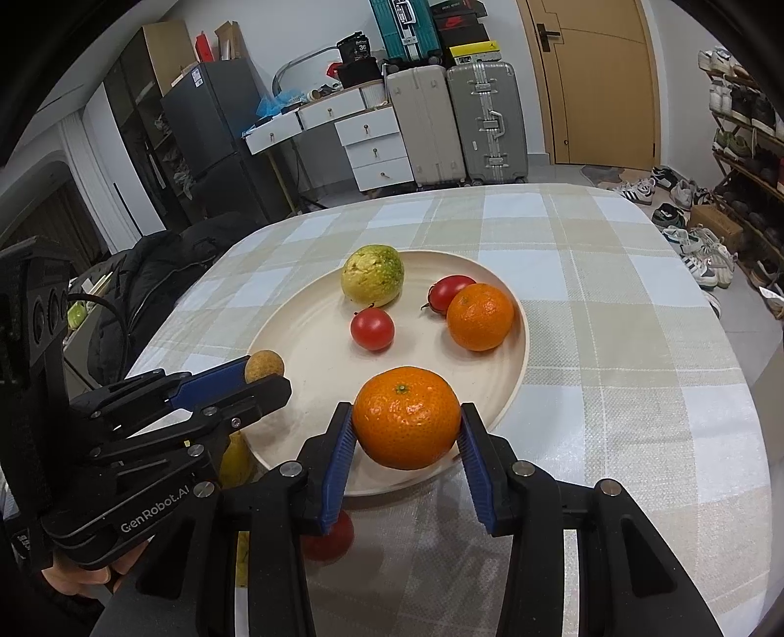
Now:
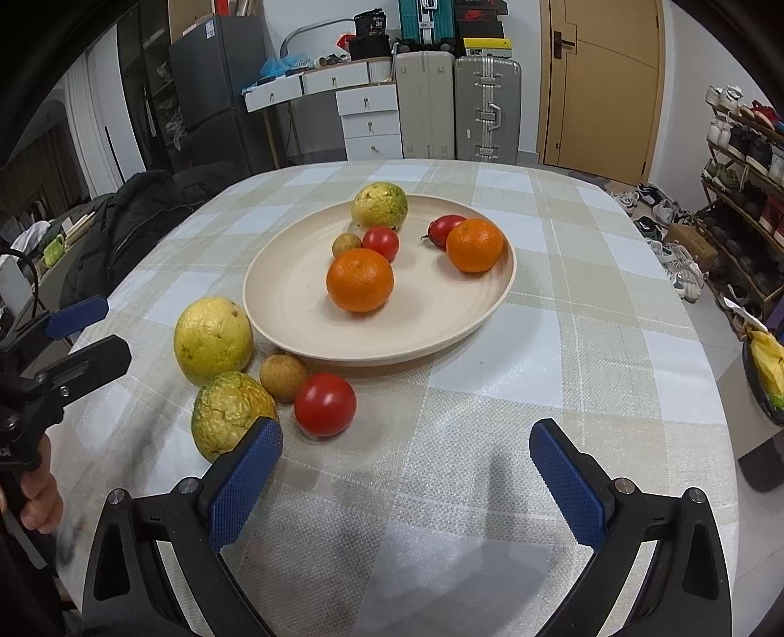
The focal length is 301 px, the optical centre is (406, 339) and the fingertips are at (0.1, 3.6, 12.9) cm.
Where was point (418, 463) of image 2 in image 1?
[421, 582]
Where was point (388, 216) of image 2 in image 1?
[380, 287]
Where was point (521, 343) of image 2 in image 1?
[539, 438]
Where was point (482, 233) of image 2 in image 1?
[486, 307]
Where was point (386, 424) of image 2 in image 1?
[386, 547]
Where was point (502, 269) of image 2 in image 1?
[515, 341]
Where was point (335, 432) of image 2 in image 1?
[336, 558]
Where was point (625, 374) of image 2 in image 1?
[660, 455]
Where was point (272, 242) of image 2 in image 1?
[266, 326]
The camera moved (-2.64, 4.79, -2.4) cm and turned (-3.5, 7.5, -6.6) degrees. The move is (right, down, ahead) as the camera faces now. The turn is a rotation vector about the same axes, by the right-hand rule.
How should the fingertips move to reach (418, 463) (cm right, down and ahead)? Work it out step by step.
In image 1: (421, 582)
Lens distortion: too large to triangulate
Depth ≈ 13.5 cm
Right of the camera ≈ 0.6 cm
Down from the camera ≈ 5.9 cm
From the fingertips = (right, down, depth) − fingertips = (0.6, 5.9, 13.5) − (0.1, 3.6, 12.9) = (0.5, 2.3, 0.6) cm
Between the fingers? no
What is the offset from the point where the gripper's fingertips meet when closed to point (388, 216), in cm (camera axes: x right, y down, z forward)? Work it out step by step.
In image 1: (380, 287)
Lens distortion: too large to triangulate
Depth ≈ 23.5 cm
Right of the camera ≈ -1.4 cm
Down from the camera ≈ -10.2 cm
From the fingertips = (right, down, depth) − fingertips = (-1.4, -10.2, 23.5) − (0.1, 3.6, 12.9) = (-1.5, -13.8, 10.6) cm
Between the fingers? no
